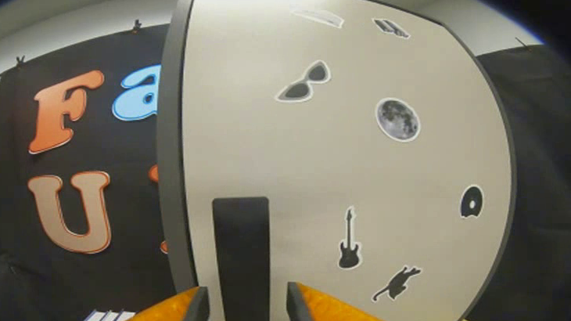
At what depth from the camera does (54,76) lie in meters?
0.673

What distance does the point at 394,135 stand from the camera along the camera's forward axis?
0.195m

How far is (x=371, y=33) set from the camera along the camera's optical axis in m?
0.197

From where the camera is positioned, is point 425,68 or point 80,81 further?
point 80,81

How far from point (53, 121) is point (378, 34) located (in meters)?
0.974

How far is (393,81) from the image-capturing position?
198 millimetres

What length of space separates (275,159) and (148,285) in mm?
630

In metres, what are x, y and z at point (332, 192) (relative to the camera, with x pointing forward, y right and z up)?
(0.183, 0.034, -0.026)

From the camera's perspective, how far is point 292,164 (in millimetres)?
177

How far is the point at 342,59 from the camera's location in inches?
7.43

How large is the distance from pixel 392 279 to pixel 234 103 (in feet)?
0.707

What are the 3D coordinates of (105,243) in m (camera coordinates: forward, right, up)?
(0.537, -0.489, -0.242)

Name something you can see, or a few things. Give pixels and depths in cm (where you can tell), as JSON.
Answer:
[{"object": "white cabinet door", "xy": [350, 167], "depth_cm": 18.6}, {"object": "cat", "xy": [396, 283], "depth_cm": 20.0}, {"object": "black handle", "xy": [241, 265]}, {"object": "moon", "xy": [396, 119], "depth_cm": 19.6}, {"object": "guitar", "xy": [346, 247], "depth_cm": 18.6}]

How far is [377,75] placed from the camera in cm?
19.5

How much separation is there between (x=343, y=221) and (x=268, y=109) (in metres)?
0.108

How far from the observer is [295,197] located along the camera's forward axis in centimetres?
17.7

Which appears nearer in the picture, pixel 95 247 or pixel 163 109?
pixel 163 109
